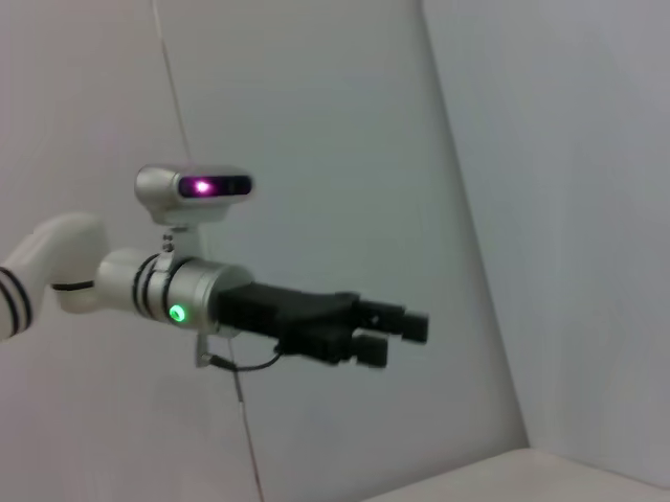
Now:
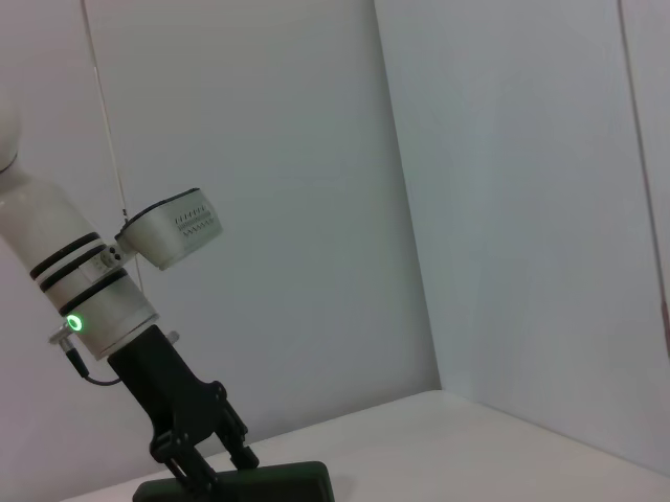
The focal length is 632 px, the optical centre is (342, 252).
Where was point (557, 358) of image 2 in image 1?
[652, 409]
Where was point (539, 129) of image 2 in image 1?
[613, 182]
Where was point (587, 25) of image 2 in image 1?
[653, 83]
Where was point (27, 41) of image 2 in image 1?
[127, 135]
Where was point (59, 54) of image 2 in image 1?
[154, 145]
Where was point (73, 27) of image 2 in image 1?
[166, 120]
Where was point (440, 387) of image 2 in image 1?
[528, 444]
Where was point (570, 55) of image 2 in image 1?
[638, 112]
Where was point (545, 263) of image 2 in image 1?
[632, 313]
